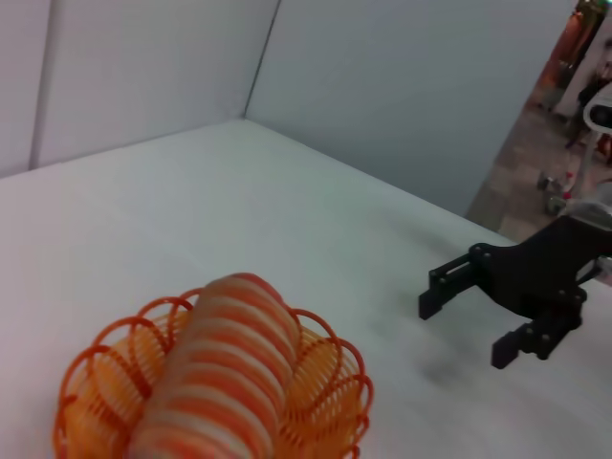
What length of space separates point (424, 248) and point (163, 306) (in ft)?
1.102

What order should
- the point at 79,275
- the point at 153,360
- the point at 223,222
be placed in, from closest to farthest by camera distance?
the point at 153,360
the point at 79,275
the point at 223,222

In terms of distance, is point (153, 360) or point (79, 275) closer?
point (153, 360)

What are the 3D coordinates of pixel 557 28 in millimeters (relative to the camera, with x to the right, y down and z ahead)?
(302, -240, 690)

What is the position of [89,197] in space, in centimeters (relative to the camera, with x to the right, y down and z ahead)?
(-17.6, -2.9, 49.1)

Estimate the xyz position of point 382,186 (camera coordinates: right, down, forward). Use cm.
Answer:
(11.0, -6.1, 77.9)

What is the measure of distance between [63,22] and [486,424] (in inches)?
16.73

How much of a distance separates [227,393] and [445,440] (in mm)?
178

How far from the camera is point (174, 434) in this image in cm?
23.7

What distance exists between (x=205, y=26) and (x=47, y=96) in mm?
217

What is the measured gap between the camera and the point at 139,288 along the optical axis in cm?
40.4

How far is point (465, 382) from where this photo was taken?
1.433 feet

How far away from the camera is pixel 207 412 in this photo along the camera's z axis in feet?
0.814

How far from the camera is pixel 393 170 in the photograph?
806 millimetres

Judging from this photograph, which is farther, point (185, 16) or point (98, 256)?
point (185, 16)

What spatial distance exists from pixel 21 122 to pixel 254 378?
31.2 centimetres

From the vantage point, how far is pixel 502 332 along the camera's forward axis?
0.526m

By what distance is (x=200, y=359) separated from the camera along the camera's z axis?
10.72 inches

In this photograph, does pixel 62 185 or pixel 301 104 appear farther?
pixel 301 104

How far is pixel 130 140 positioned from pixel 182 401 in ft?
1.371

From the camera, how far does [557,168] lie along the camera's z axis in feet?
12.807

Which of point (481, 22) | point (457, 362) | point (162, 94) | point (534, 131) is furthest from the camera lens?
point (534, 131)

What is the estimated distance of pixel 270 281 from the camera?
470 millimetres
